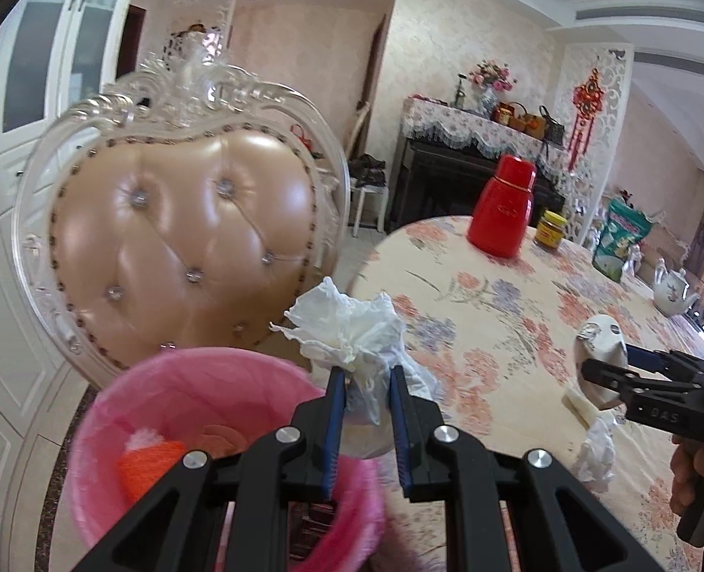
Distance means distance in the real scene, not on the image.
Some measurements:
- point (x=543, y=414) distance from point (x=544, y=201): 9 ft
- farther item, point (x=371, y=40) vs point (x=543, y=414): point (x=371, y=40)
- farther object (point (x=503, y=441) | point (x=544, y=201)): point (x=544, y=201)
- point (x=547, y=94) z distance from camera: 7 ft
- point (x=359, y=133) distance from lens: 8 ft
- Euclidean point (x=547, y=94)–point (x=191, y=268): 11 ft
